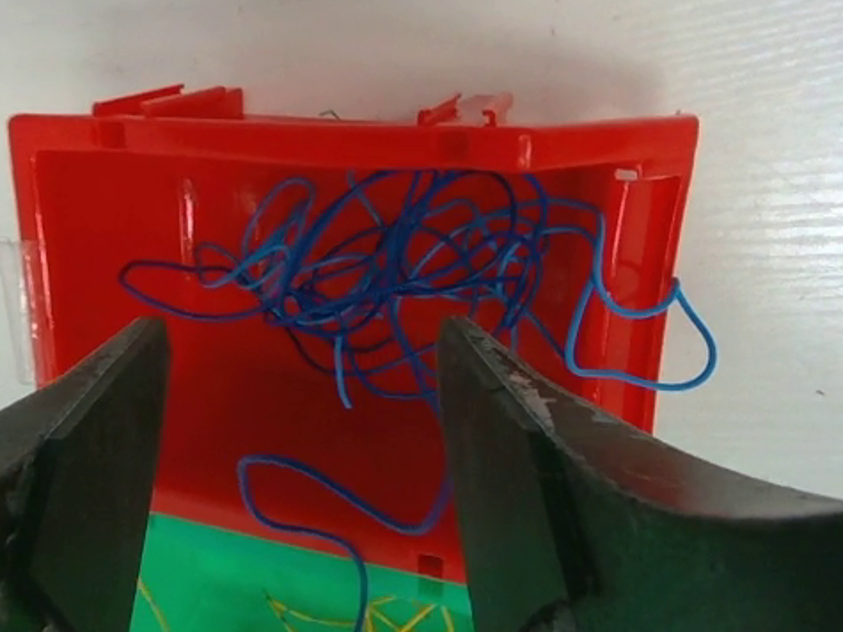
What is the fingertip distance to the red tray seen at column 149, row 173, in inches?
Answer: 5.0
